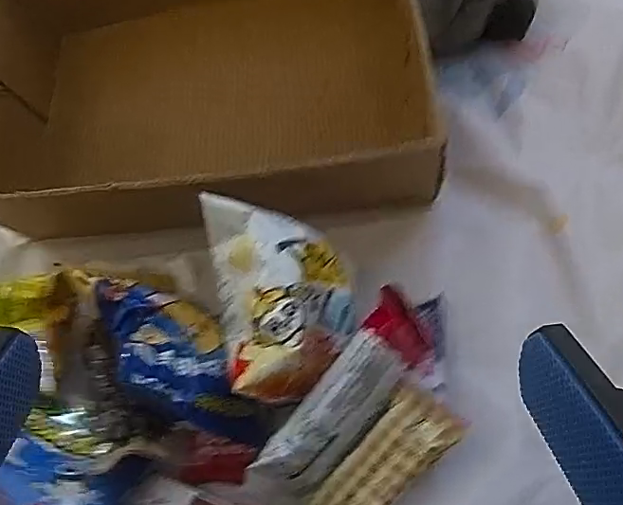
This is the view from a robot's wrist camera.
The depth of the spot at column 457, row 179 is 13 inches.
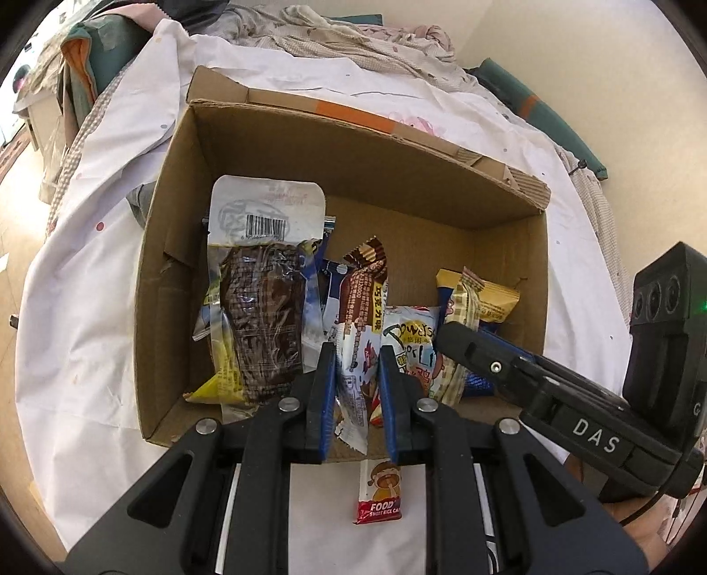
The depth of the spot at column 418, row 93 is 23 inches.
